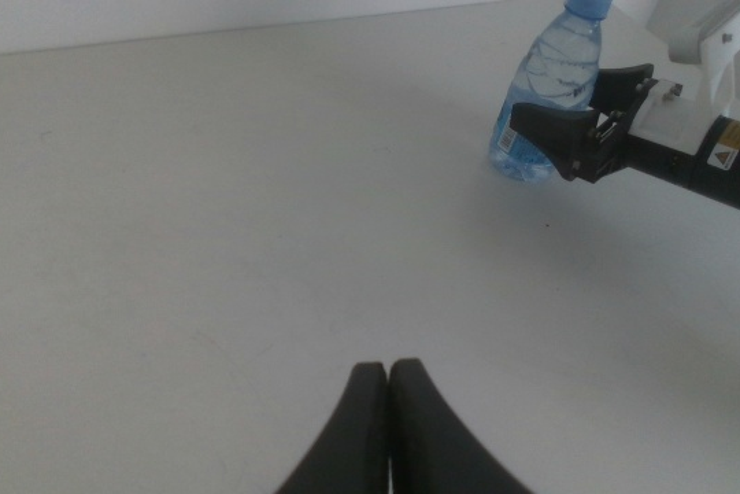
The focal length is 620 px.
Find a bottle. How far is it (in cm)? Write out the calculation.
Location: (554, 81)
Edge pixels: (518, 69), (588, 102)
Apparent span = √((588 − 518)² + (102 − 69)²) = 77 px
Real span ≈ 6.1 cm
Depth = focal length × real span ÷ apparent span = 620 × 6.1 ÷ 77 = 49.1 cm
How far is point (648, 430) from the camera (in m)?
0.396
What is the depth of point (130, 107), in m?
0.522
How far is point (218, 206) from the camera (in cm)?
46.4
